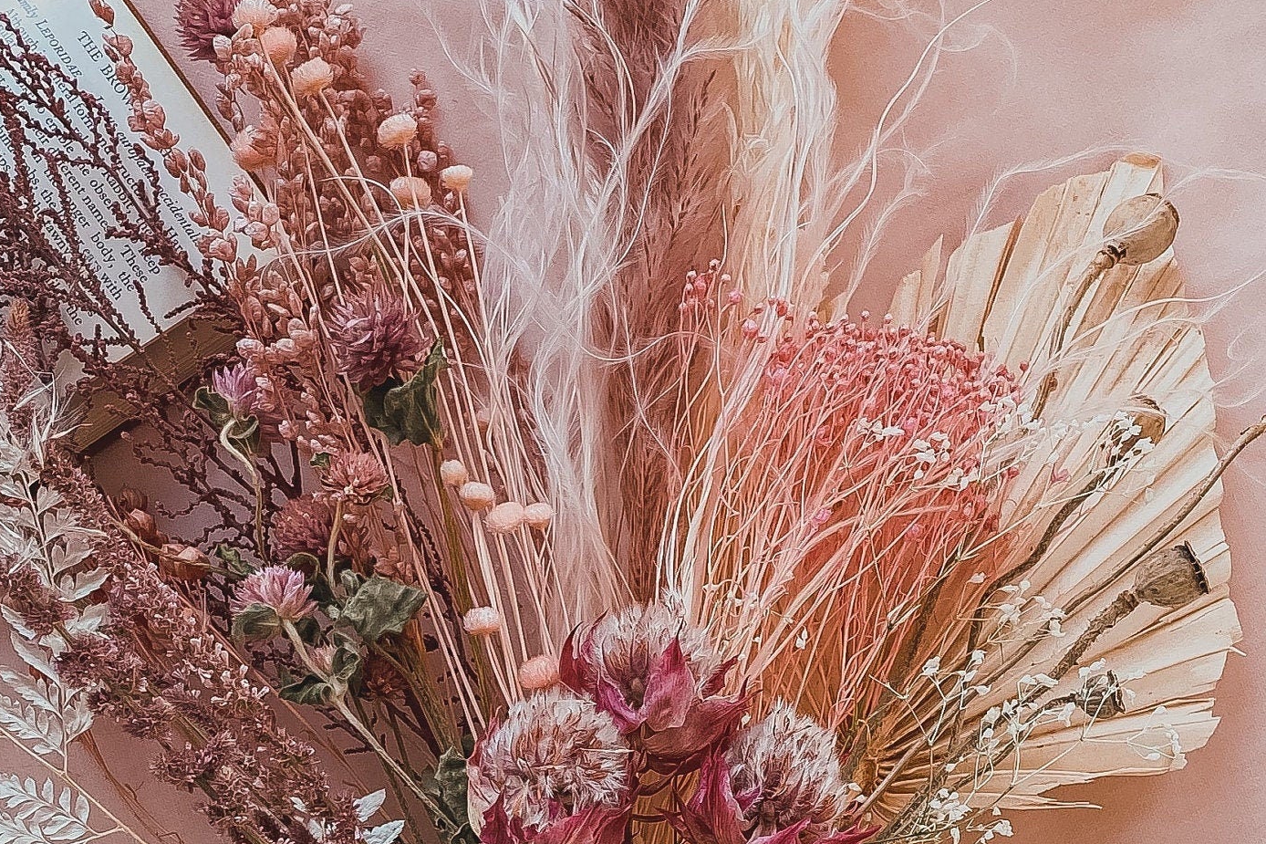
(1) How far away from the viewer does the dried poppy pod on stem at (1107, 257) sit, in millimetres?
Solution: About 617 mm.
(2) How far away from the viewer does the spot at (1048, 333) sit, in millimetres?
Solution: About 615 mm.
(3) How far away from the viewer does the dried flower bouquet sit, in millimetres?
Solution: About 583 mm.
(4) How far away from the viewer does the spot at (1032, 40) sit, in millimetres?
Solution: About 666 mm.
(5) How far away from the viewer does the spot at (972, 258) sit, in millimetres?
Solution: About 637 mm.
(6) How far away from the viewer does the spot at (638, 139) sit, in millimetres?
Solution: About 591 mm.
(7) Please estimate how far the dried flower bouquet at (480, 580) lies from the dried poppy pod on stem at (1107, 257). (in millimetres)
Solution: About 173 mm.
